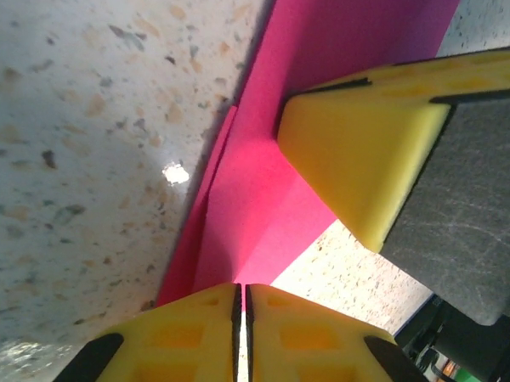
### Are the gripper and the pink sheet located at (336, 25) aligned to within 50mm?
no

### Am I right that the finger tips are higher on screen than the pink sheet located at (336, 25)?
No.

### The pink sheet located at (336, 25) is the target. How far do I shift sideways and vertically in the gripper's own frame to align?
Go 25mm right and 69mm up.

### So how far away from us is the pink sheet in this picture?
Close to 90mm.

